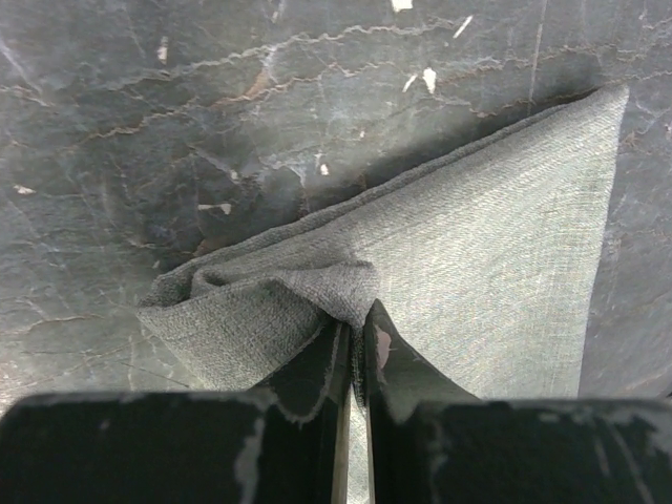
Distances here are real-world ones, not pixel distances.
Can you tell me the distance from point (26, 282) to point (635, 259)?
0.289 metres

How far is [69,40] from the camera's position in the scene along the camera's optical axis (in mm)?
98

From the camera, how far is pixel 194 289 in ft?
0.433

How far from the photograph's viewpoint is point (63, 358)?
13.7 centimetres

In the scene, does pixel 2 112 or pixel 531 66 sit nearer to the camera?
pixel 2 112

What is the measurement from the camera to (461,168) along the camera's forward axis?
0.493ft

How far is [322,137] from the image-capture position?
13.3 centimetres

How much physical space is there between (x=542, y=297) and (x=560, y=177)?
0.074 m

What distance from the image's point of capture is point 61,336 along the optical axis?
0.133 m

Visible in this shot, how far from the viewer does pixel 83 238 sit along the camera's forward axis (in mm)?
121

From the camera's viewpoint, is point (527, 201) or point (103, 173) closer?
point (103, 173)

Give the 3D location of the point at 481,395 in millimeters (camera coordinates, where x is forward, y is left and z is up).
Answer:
(248, -81, -80)

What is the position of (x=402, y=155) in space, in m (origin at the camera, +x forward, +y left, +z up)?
(0.148, -0.022, 0.032)

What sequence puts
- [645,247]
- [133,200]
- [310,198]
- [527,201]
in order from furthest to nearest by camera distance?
[645,247], [527,201], [310,198], [133,200]

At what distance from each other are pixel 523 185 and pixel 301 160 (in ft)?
0.264

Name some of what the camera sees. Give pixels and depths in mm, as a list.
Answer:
- cloth [499, 242]: 179 mm

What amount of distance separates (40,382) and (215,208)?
2.91 inches

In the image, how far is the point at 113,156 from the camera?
0.113 meters
